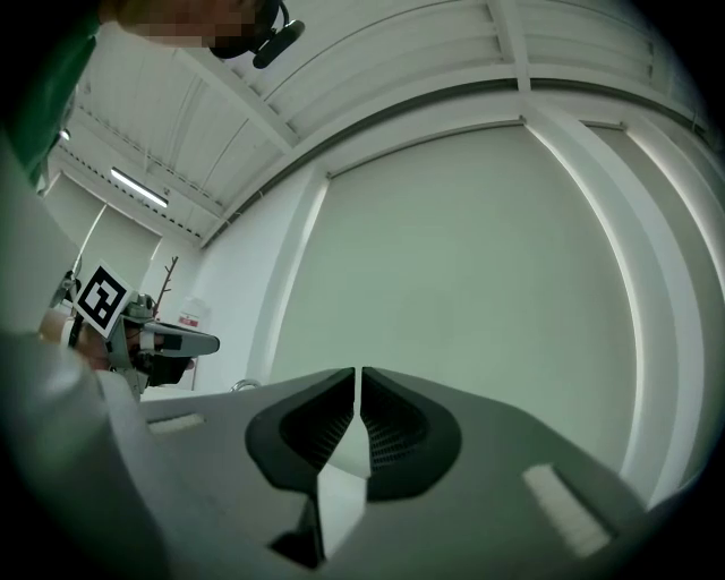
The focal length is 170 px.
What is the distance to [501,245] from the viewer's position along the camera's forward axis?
1.684 ft

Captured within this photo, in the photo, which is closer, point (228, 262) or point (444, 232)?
point (444, 232)

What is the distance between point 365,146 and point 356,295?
124.1 centimetres

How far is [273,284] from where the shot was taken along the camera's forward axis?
0.913m

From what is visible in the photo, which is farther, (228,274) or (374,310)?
(228,274)

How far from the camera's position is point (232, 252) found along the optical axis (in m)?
1.568

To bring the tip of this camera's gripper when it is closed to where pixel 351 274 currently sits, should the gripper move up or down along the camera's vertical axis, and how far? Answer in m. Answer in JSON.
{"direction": "up", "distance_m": 0.110}

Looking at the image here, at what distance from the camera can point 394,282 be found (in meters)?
0.671

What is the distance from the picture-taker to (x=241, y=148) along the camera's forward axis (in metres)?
1.368

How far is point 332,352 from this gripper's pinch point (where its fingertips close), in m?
0.627

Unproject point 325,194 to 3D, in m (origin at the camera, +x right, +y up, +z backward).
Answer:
(-0.300, 0.762, -1.295)

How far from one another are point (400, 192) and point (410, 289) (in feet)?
1.950

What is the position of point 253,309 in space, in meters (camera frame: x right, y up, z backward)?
(-0.623, -0.132, -0.879)

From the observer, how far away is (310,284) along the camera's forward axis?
2.994ft

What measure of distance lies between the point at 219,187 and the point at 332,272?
2549mm

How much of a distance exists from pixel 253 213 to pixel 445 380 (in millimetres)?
2277

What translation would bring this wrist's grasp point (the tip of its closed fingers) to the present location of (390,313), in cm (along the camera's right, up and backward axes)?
(11.2, -4.6, -52.3)

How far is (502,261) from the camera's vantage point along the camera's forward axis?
1.619 feet

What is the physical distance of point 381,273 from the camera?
72.0 centimetres

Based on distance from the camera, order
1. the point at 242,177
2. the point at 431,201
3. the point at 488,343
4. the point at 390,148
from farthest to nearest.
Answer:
the point at 242,177, the point at 390,148, the point at 431,201, the point at 488,343

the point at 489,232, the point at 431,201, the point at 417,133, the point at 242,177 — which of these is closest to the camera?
the point at 489,232

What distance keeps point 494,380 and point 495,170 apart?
0.930 metres

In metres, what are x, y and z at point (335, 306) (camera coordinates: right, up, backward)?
(-0.119, -0.089, -0.769)

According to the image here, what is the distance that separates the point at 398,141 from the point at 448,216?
0.920 meters

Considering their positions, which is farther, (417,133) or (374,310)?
(417,133)

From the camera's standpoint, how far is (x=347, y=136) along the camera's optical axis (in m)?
1.225

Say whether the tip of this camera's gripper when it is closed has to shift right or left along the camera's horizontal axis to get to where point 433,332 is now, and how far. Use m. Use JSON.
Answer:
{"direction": "right", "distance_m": 0.240}
